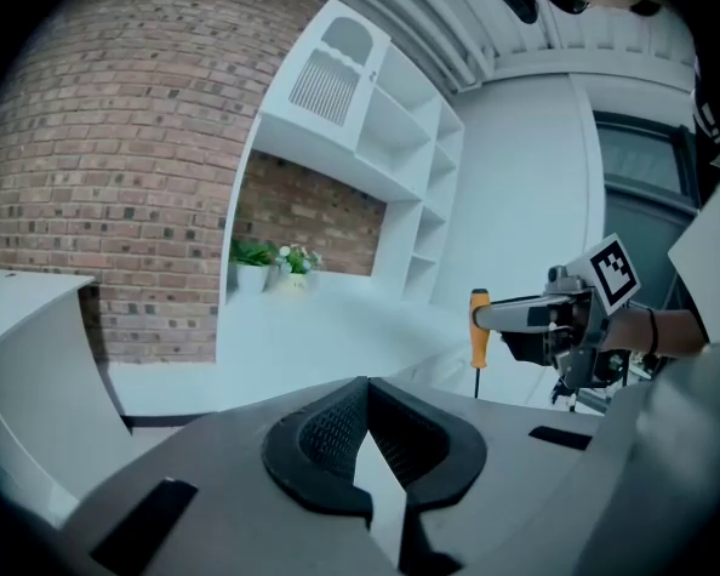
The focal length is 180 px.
Out of the screwdriver seen at column 479, row 331 and the point at column 506, row 184, the one further from the camera is the point at column 506, row 184.
Out of the point at column 333, row 374 and the point at column 373, row 241, the one further from the camera is the point at column 373, row 241.
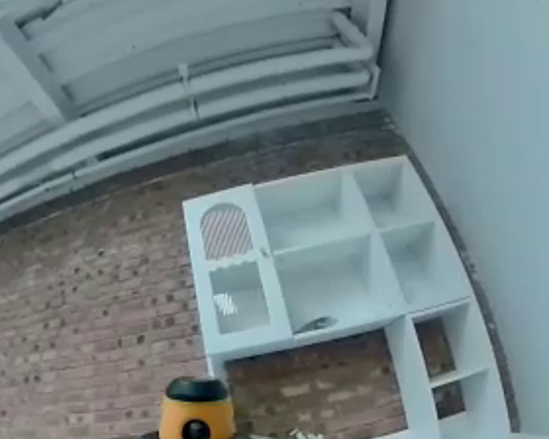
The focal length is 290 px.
Out of the point at column 242, row 32 and the point at column 112, row 310, the one further from the camera is the point at column 242, row 32.
Out of the point at column 379, row 177 and the point at column 285, row 336, the one further from the camera is the point at column 379, row 177.
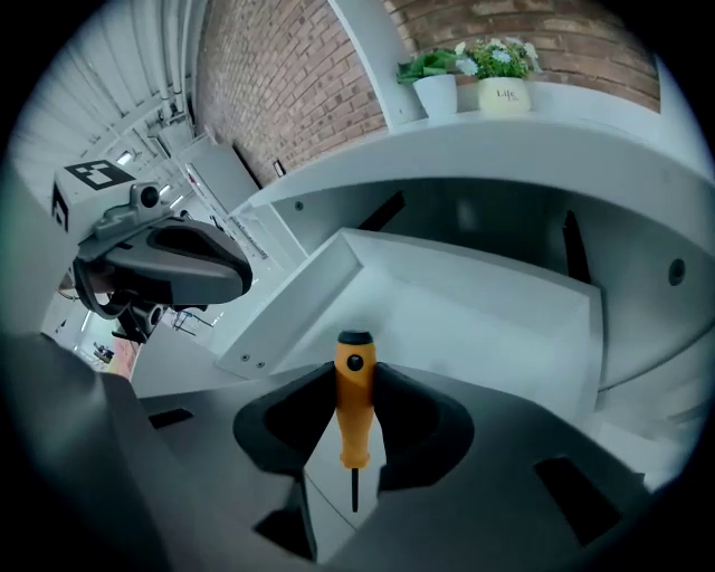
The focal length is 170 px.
Out of the point at column 402, row 318 and the orange-handled screwdriver seen at column 353, row 397, the one further from the camera is the point at column 402, row 318.
Out of the open white drawer seen at column 468, row 302 and the point at column 238, row 186, the one further from the camera is the point at column 238, row 186.
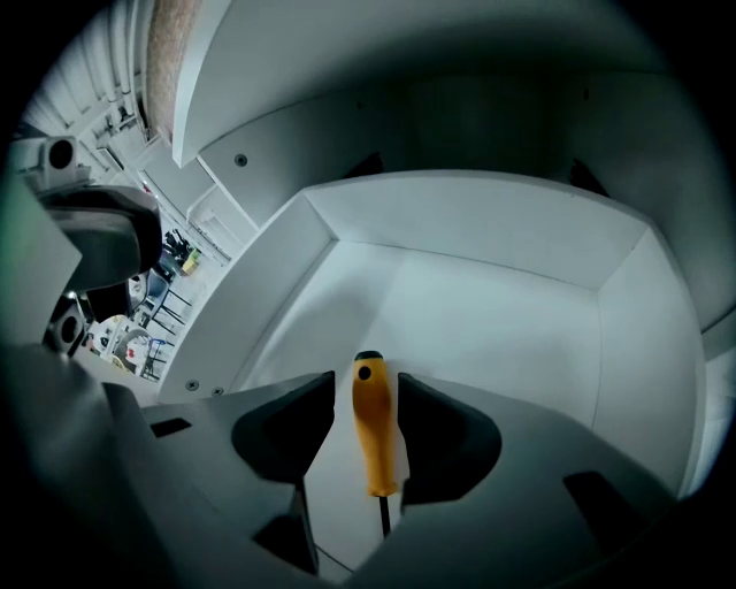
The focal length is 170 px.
Out of the open white drawer seen at column 495, row 231 and the point at column 384, row 209, the one further from the camera is the point at column 384, row 209.
Out of the point at column 501, row 184 and the point at column 497, row 265, the one further from the camera is the point at column 497, row 265.
